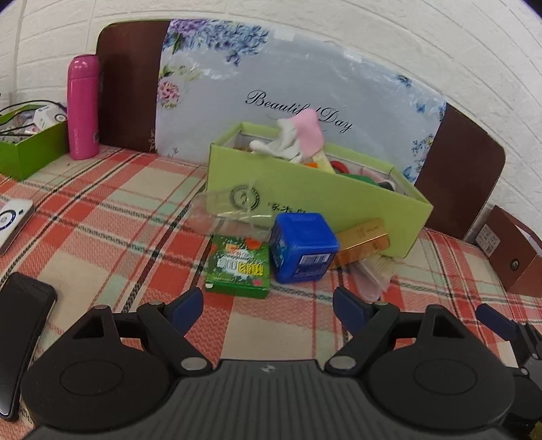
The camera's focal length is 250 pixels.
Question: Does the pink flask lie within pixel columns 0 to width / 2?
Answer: Yes.

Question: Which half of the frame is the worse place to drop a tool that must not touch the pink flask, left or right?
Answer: Left.

